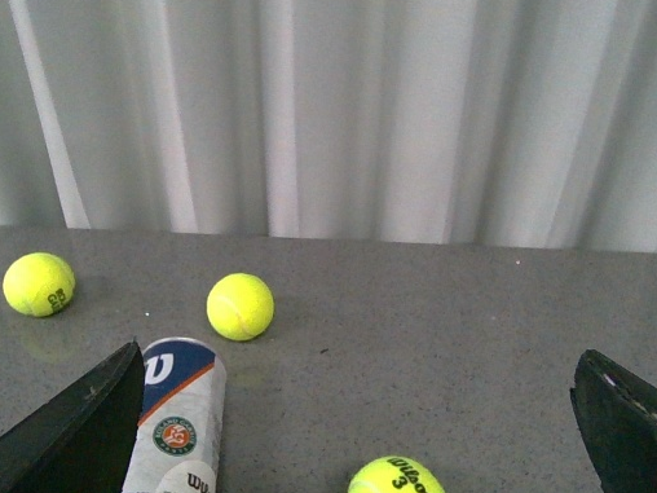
### How far back is the spot at pixel <481, 251> relative to the spot at pixel <583, 9>, as seen by the camera? Give it in cm.
14.8

### From the spot at pixel <652, 92>, how far is the spot at pixel <163, 409>? Give it in cm.
65.7

### How far from the spot at pixel <151, 119> is the spot at pixel <583, 9>? Give it in cm.
52.3

